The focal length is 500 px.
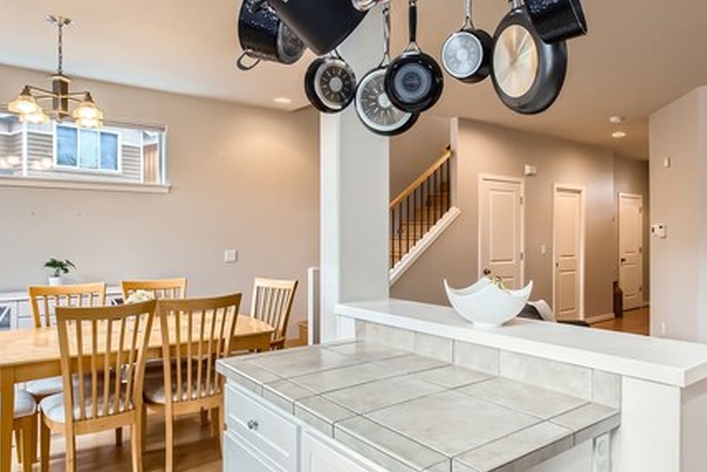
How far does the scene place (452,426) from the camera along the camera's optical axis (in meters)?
1.22

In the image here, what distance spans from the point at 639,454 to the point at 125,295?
3619 mm

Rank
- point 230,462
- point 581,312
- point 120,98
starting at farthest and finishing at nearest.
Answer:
1. point 581,312
2. point 120,98
3. point 230,462

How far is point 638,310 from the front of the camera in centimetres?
849

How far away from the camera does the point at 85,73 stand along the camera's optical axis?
4.66 metres

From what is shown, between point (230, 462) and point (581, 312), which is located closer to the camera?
point (230, 462)

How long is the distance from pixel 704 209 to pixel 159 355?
15.4 feet

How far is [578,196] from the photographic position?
7.35 meters

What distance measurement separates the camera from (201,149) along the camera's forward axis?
5373 mm

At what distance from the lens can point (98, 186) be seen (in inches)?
192

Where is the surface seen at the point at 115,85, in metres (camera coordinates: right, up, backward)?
(-2.17, 1.39, -4.95)

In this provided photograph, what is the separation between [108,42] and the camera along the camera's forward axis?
3.84 metres

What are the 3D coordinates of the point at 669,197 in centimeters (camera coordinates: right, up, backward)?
(338, 41, -503)

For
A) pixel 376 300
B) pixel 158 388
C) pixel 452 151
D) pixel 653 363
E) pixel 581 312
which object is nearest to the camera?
pixel 653 363

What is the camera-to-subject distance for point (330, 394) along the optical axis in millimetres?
1500

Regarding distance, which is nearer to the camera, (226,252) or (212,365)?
(212,365)

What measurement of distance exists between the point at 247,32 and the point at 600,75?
3.50 m

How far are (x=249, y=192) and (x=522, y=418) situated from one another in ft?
15.6

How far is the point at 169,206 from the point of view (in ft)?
17.1

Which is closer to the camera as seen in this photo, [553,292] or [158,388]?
[158,388]

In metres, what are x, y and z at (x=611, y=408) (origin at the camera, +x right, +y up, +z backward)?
(0.69, -0.46, -1.28)

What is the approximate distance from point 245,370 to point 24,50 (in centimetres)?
364

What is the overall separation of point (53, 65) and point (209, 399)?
10.4ft
